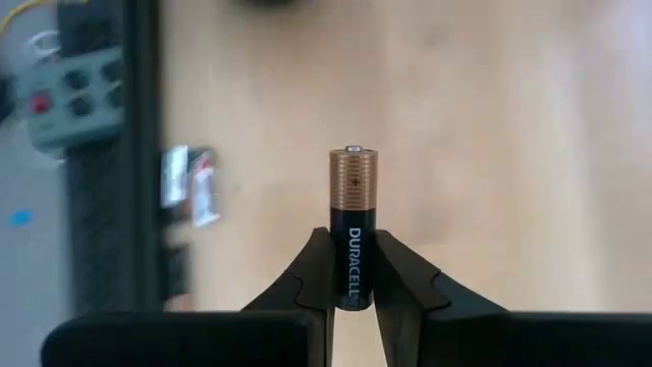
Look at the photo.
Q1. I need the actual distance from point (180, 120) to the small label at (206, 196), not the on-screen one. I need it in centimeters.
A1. 5.6 centimeters

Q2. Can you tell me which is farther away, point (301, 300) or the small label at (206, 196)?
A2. The small label at (206, 196)

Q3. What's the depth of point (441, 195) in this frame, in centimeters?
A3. 22.6 centimeters

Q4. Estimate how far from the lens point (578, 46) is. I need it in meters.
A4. 0.239 meters

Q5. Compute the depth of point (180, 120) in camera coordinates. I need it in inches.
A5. 8.7 inches

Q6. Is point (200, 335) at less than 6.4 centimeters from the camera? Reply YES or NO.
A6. YES

